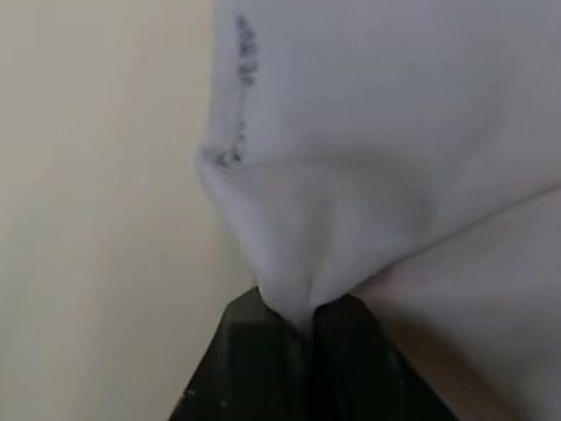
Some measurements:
Prompt: How far does the spot at pixel (x=2, y=329) lie from the point of view of this shot?
Response: 0.139 metres.

Prompt: Depth of the spot at pixel (x=325, y=94) from the viewer?
Response: 0.081 metres.

Prompt: Estimate depth: the spot at pixel (x=478, y=156).
Response: 0.080 metres.

